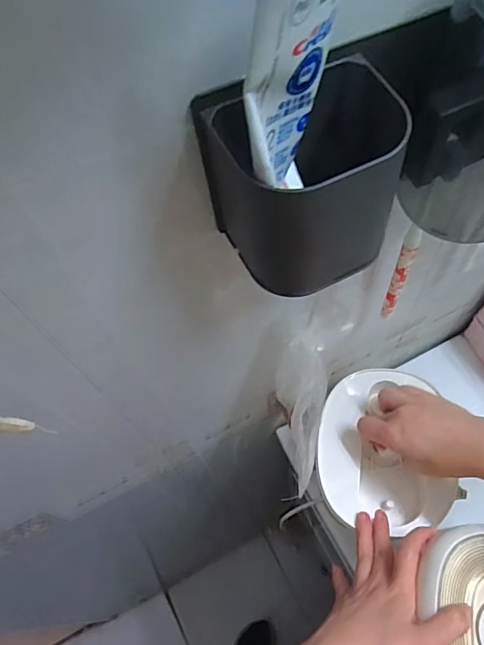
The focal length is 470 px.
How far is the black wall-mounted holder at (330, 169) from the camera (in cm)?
21.9
